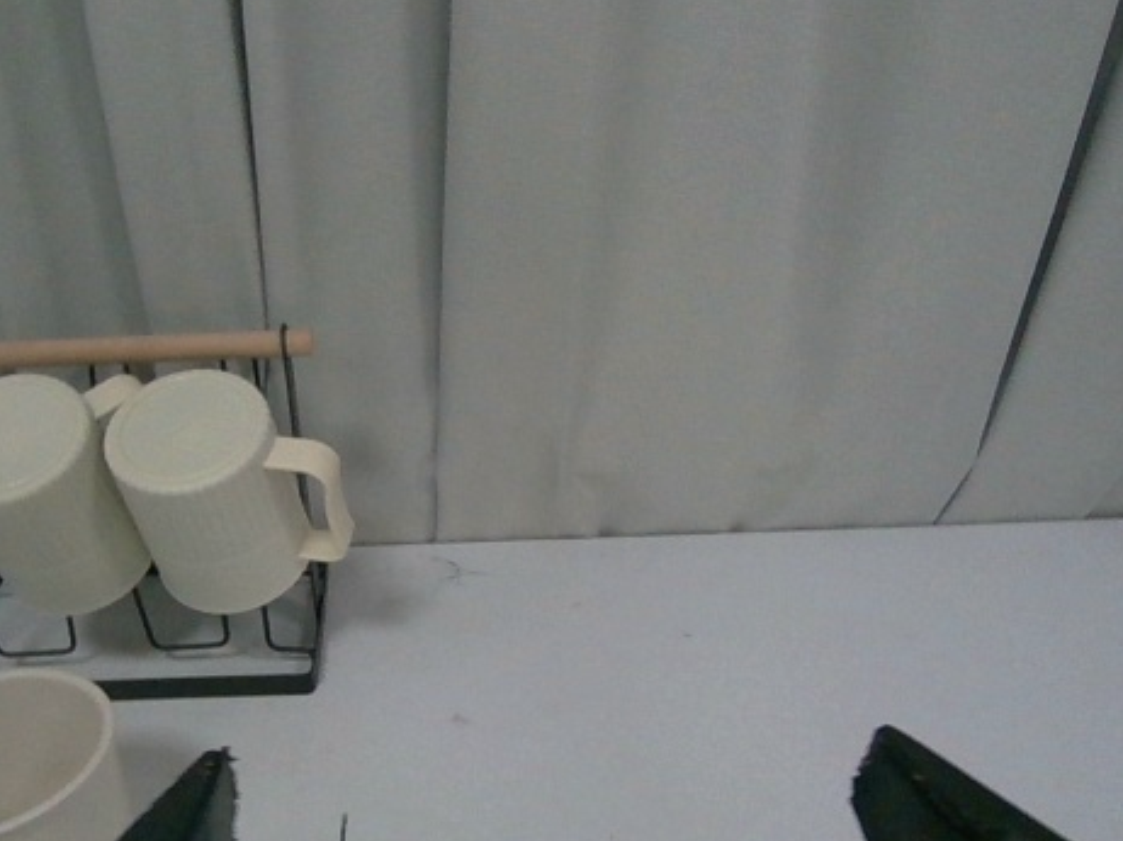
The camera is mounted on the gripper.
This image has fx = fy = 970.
[request] Would swinging the camera right bring the cup closer to the middle of the image?
[reply] No.
[request] To move the cup toward the frame edge it is already nearest, should the wrist yaw right or left?
[reply] Right.
[request] Sorting detections by x descending, would the rack located at 271,657 come before or after an object sitting exactly at the image centre?
[reply] After.
